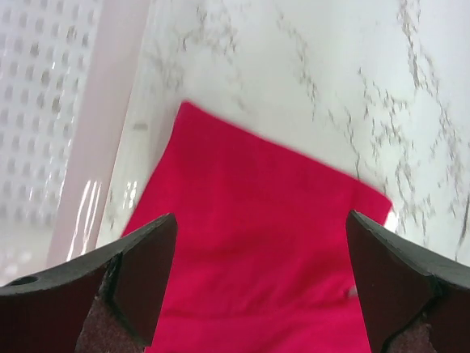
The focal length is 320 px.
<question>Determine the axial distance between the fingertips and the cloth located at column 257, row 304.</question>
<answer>0.3 in</answer>
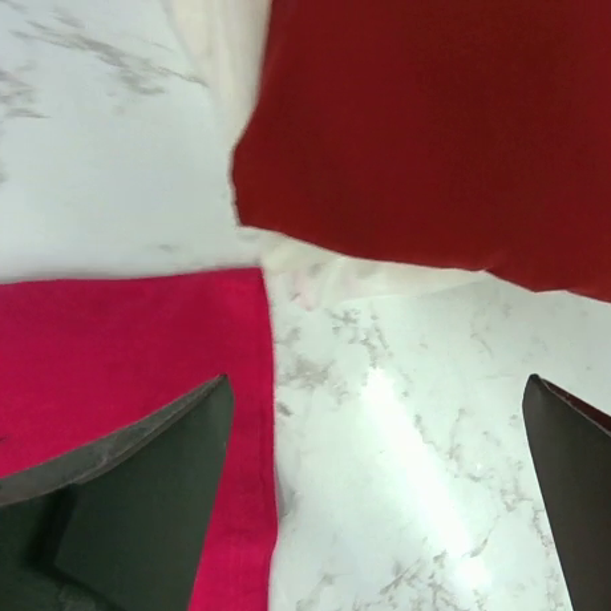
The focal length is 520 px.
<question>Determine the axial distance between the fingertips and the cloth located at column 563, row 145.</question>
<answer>5.2 in</answer>
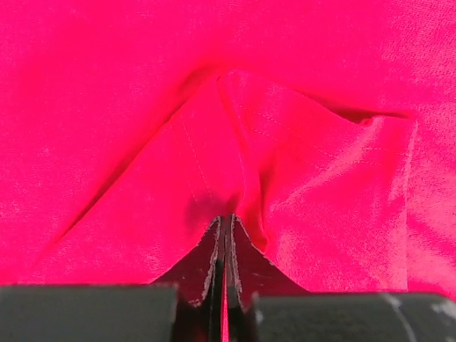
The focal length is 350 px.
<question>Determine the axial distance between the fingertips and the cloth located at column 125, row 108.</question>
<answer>1.3 in</answer>
